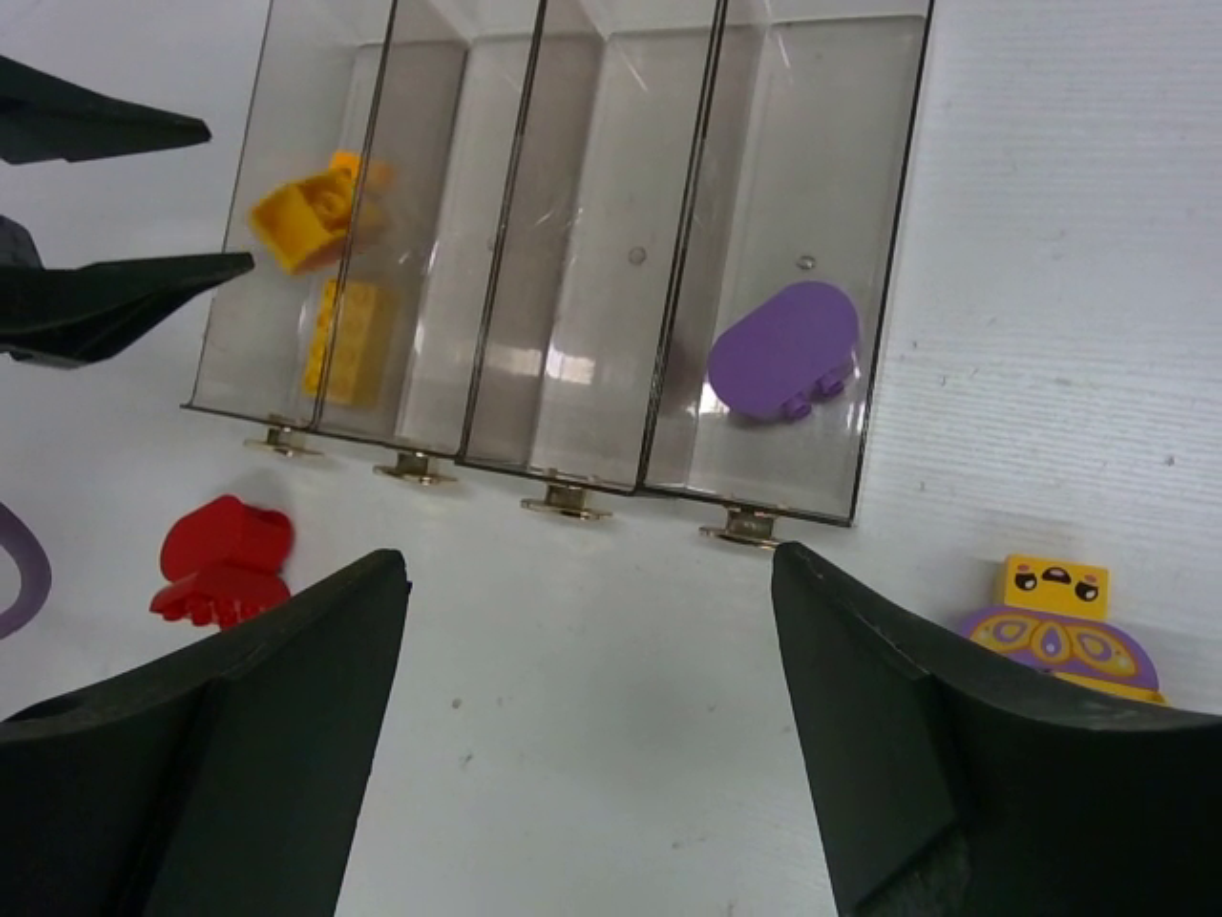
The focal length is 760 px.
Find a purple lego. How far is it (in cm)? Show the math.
Pixel: (783, 350)
Opposite edges: (724, 403), (856, 309)
Apparent size = sqrt((856 - 724)**2 + (403 - 309)**2) = 162 px
Physical size ~ 6.2 cm
Depth = focal length * physical size / apparent size = 760 * 6.2 / 162 = 29.1 cm
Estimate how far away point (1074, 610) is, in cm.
25.6
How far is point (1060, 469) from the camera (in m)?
0.292
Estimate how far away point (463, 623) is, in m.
0.377
